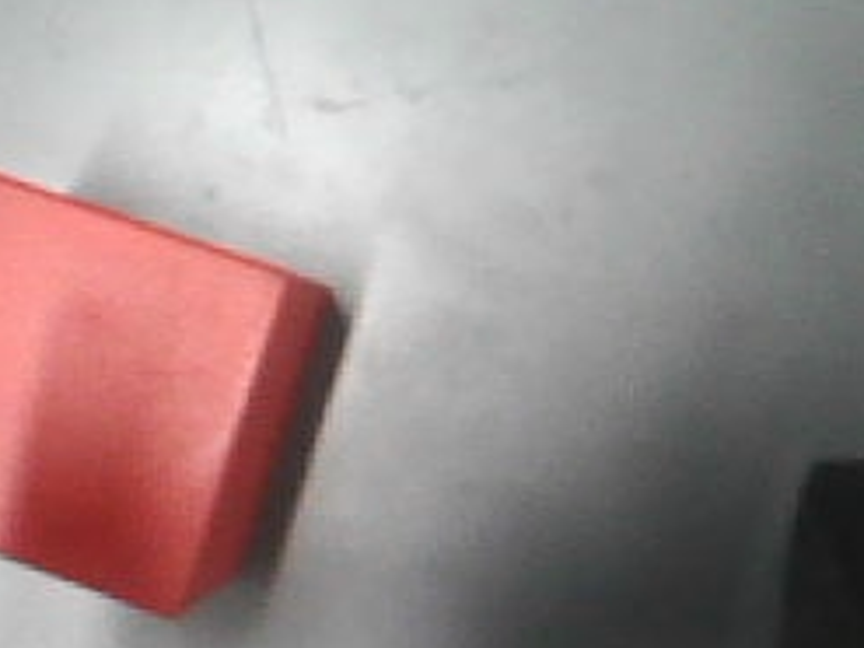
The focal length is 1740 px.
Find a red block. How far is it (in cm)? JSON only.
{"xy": [96, 387], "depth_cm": 16.2}
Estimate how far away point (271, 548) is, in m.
0.196
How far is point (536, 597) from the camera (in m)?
0.190
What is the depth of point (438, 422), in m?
0.194
